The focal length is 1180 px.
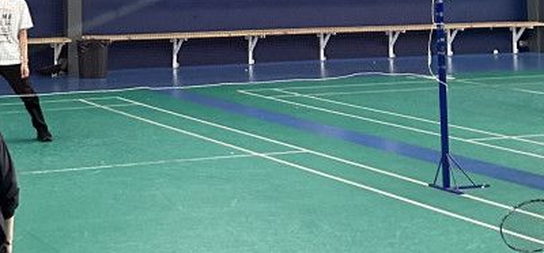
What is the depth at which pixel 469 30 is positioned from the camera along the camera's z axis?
2967 centimetres

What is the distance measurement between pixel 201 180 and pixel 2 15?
161 inches

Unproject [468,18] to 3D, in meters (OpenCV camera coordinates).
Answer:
(4.79, -2.65, 29.53)

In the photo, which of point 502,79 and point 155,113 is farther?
point 502,79

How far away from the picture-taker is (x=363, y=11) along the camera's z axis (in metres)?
28.3

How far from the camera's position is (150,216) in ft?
32.0

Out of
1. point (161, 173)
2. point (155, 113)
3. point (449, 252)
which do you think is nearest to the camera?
point (449, 252)

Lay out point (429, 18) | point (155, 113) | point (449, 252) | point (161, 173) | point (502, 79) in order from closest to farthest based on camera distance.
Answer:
point (449, 252)
point (161, 173)
point (155, 113)
point (502, 79)
point (429, 18)

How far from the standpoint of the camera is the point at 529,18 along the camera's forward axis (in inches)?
1173

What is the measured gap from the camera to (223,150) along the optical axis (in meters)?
13.6

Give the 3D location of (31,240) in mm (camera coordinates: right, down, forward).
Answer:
(-1814, 859, 8843)

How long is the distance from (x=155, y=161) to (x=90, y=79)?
11410 millimetres

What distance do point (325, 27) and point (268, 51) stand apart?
1497mm

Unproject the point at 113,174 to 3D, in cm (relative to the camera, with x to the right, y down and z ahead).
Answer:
(-160, 49, 1191)

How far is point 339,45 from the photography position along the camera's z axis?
28.2 m

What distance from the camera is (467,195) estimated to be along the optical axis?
1054cm

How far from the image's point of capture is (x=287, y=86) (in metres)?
21.4

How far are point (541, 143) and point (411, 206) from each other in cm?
415

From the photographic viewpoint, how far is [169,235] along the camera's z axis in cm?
900

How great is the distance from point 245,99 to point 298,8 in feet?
28.8

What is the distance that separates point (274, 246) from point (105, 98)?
466 inches

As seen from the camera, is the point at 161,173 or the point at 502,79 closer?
the point at 161,173
